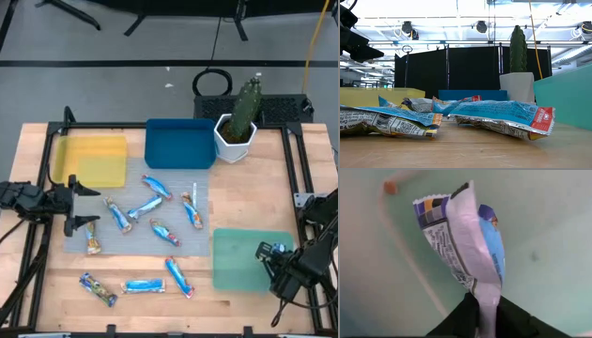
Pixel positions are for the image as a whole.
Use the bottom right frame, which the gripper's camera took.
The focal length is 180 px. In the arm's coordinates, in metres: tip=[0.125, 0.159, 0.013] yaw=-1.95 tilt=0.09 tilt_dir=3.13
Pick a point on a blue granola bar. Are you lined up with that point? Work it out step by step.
Blue granola bar: pixel (466, 241)
Where the gripper would land: (483, 300)
Offset right in the picture ≈ -0.011 m
Offset up in the picture ≈ 0.040 m
Picture right, in the arm's axes = (cos(yaw), sin(yaw)) = (cos(-1.95), sin(-1.95)) = (-0.370, -0.929)
Picture up, in the arm's axes = (-sin(yaw), cos(yaw)) = (0.929, -0.370)
Move = offset right × picture right + offset up × picture up = -0.011 × (-0.370, -0.929) + 0.040 × (0.929, -0.370) = (0.041, -0.005) m
Target = tip + move = (0.125, 0.159) + (0.041, -0.005) = (0.166, 0.154) m
Distance to move = √(0.041² + (-0.005)²) = 0.041 m
Lined up (within 0.02 m)? 0.041 ≥ 0.02, so no
